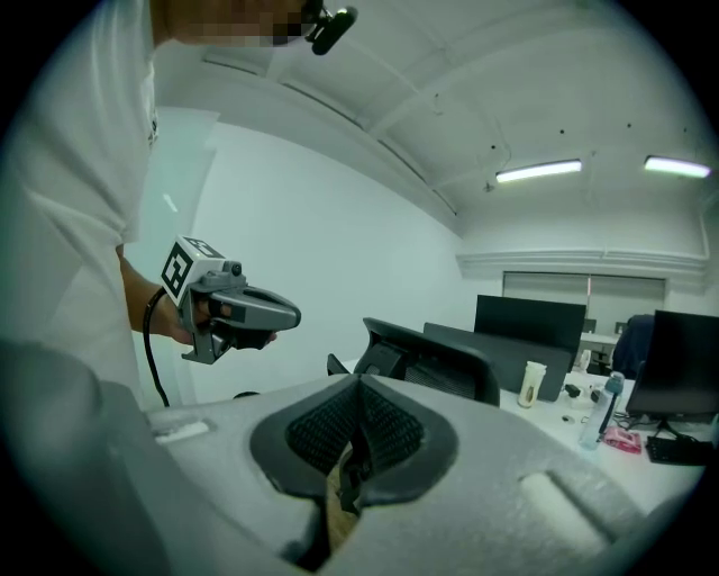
Tell me how far it is between pixel (x=360, y=236) and pixel (x=305, y=140). (Unit: feet) Digits only.
4.9
Range to pixel (x=360, y=236) in feet? Digits only.
6.3
Depth to pixel (x=228, y=194), please. (Unit: feet) Digits only.
3.6
